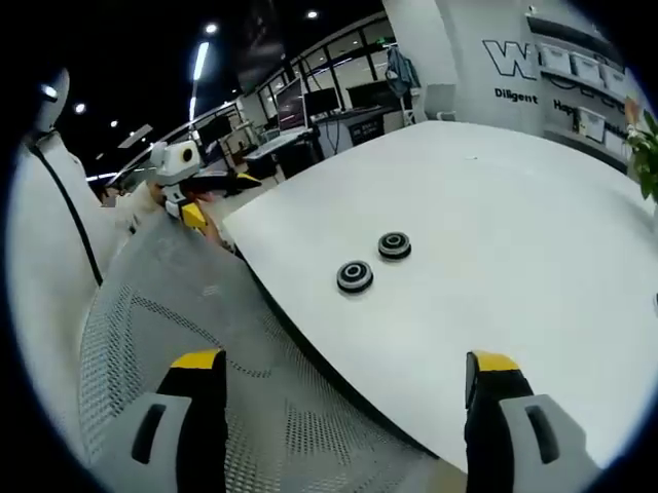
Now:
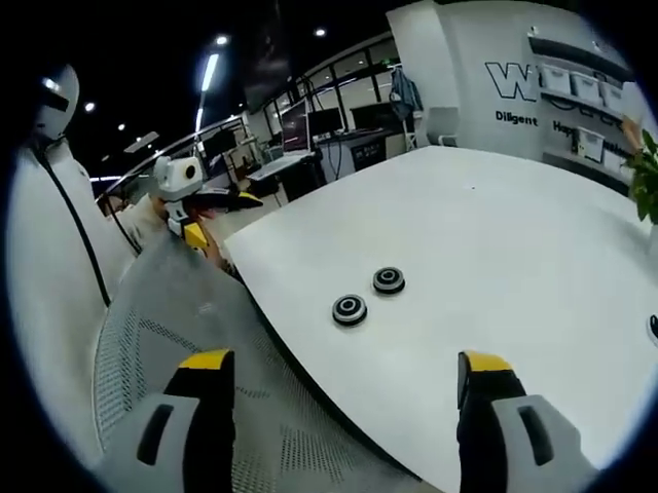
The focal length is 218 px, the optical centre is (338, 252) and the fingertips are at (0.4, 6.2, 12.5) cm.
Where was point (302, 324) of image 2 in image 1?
[306, 294]
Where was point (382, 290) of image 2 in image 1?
[388, 255]
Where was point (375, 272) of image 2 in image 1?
[380, 237]
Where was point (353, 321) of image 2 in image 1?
[358, 288]
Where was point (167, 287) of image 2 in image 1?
[163, 265]
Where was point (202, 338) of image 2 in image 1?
[201, 316]
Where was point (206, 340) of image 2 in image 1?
[205, 318]
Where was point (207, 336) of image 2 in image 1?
[204, 313]
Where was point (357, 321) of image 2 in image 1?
[362, 288]
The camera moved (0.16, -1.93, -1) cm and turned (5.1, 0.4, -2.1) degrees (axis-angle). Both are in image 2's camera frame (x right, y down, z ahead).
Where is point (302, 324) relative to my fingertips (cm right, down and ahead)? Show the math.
Same point in image 1: (306, 294)
Lens distortion: too large to triangulate
Estimated depth ≈ 28.3 cm
Right of the camera ≈ -4.9 cm
Down from the camera ≈ 9.8 cm
Offset = (right, down, depth) - fingertips = (-4.9, 9.8, 28.3) - (0.4, 6.2, 12.5) = (-5.3, 3.6, 15.8) cm
Between the fingers? no
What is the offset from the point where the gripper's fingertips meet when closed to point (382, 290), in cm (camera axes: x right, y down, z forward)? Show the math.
Same point in image 1: (388, 255)
Lens distortion: small
Corrected for the turn = (388, 255) rotated by (-5.1, -0.4, 2.1) degrees = (386, 276)
Parallax in y = 276 - 290 = -14 px
Pixels from centre = 276 - 252 = 24 px
Depth = (focal length · move down - pixels from centre · move ahead) / parallax = (218 · (-1.93) - 24 · (-1)) / (-14) = (-420.74 - (-24)) / (-14) = -396.74 / (-14) = 28.3 cm
Right of the camera ≈ 5.9 cm
Down from the camera ≈ 5.0 cm
Offset = (right, down, depth) - fingertips = (5.9, 5.0, 28.3) - (0.4, 6.2, 12.5) = (5.5, -1.2, 15.8) cm
Between the fingers? no
